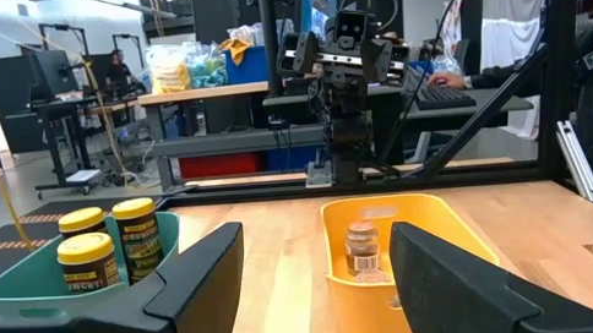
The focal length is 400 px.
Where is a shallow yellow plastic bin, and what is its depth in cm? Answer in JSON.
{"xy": [374, 325], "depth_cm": 32.6}
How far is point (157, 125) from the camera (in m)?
2.498
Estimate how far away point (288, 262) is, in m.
0.528
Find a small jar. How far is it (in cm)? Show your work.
Location: (363, 251)
Opposite edges: (362, 222), (362, 271)
Apparent span = 271 − 222 = 49 px
Physical span ≈ 5.7 cm
Depth = focal length × physical span / apparent span = 400 × 5.7 / 49 = 46.5 cm
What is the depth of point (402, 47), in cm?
55.0
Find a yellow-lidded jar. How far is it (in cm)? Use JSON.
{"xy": [85, 251], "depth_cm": 36.4}
